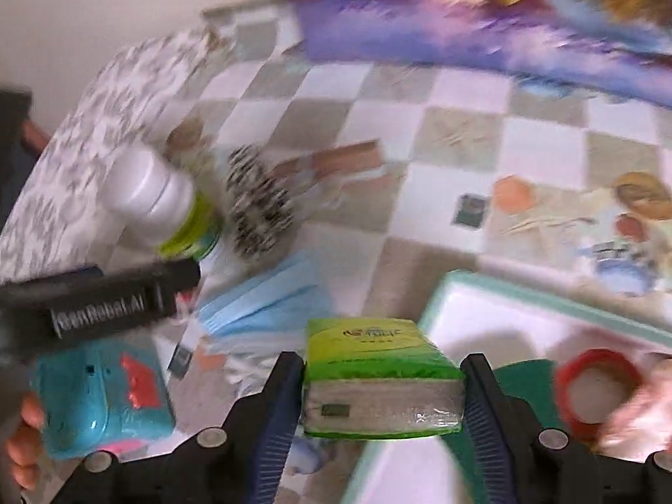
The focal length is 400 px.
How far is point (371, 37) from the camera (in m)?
0.33
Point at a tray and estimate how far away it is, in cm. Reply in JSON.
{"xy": [473, 313], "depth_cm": 23.9}
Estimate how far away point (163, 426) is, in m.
0.24
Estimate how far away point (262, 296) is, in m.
0.27
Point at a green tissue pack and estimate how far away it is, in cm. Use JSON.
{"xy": [375, 377], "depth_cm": 10.6}
